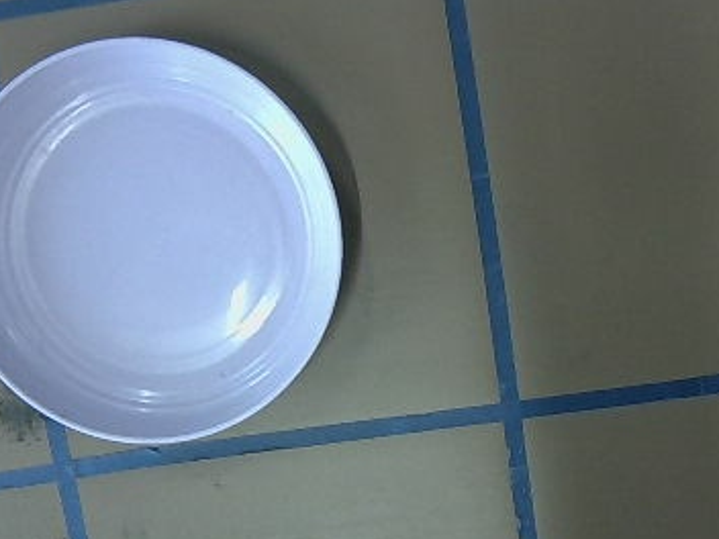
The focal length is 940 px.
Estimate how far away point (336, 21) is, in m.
0.47
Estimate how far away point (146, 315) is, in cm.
49.3
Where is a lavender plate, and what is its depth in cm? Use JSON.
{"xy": [146, 241], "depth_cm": 48.8}
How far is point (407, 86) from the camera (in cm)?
47.6
